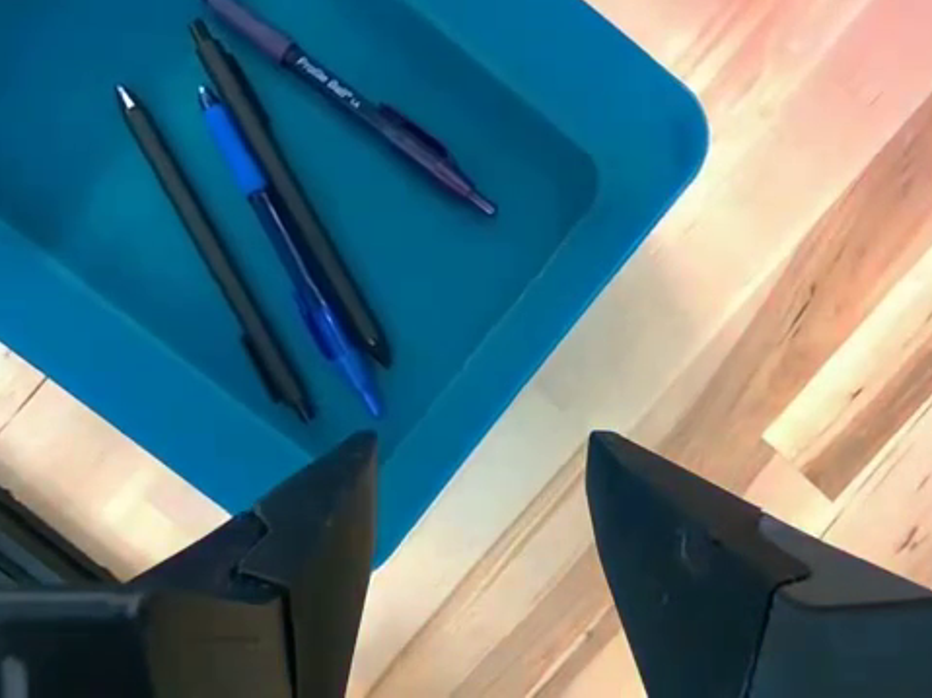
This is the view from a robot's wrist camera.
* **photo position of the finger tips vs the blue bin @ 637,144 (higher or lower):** Lower.
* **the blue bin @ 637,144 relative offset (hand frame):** Right: 6.2 cm; up: 4.9 cm; forward: 14.4 cm.
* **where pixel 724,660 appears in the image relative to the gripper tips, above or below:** Below.
